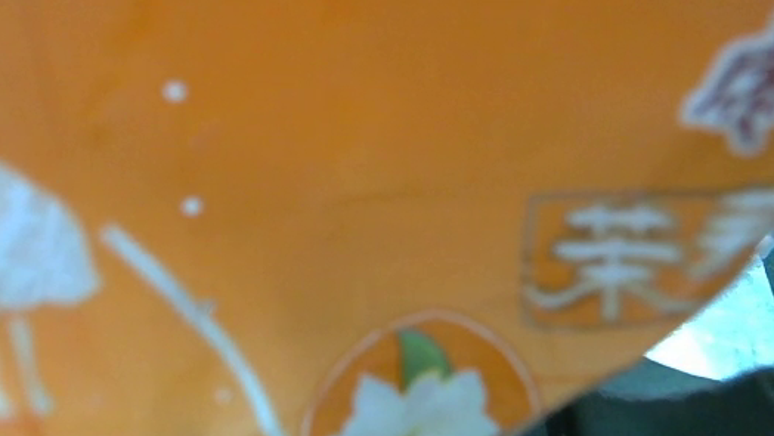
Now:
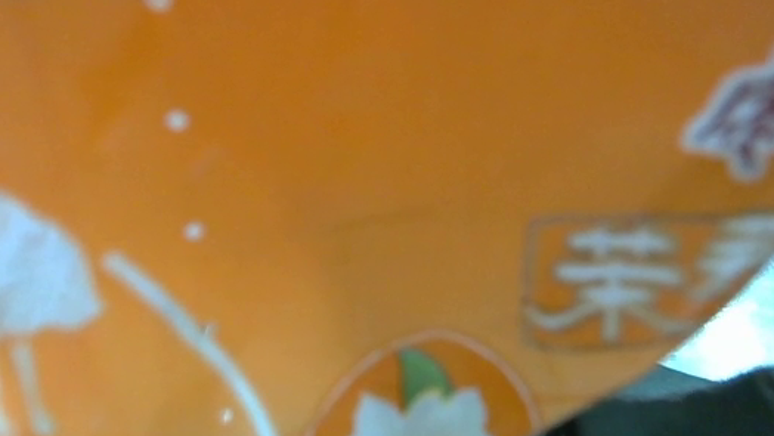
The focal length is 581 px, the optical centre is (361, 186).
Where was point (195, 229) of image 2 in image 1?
moved
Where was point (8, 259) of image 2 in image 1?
moved
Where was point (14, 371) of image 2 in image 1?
moved
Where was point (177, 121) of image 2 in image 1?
moved
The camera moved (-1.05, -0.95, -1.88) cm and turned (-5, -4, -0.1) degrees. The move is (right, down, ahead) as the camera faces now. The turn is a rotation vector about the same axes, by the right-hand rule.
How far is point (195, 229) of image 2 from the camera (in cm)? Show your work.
In image 1: it moved, so can't triangulate
Depth by eye ≈ 5.0 cm
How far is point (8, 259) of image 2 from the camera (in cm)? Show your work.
In image 1: it moved, so can't triangulate
Depth by eye ≈ 4.9 cm
